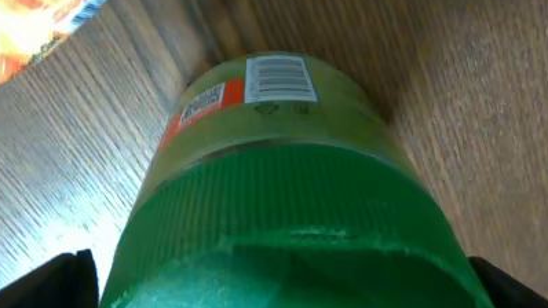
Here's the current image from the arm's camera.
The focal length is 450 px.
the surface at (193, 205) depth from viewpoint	7.4 centimetres
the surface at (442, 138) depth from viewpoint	15.2 centimetres
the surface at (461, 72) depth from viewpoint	14.1 centimetres
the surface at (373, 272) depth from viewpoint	7.1 centimetres
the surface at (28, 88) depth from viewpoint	13.4 centimetres
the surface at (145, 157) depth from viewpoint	14.8 centimetres
